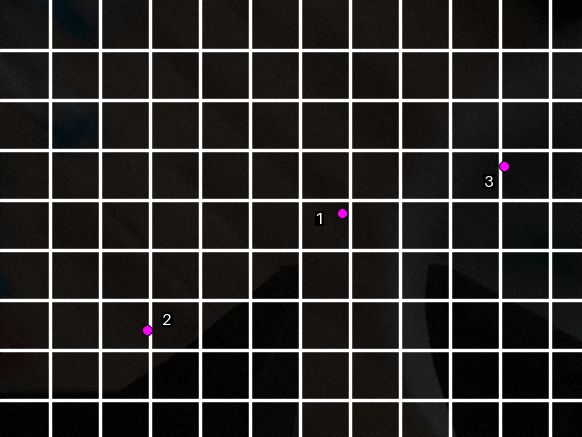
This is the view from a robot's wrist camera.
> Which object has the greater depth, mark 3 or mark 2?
mark 2
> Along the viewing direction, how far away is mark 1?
0.270m
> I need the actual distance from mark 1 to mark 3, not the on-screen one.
0.085m
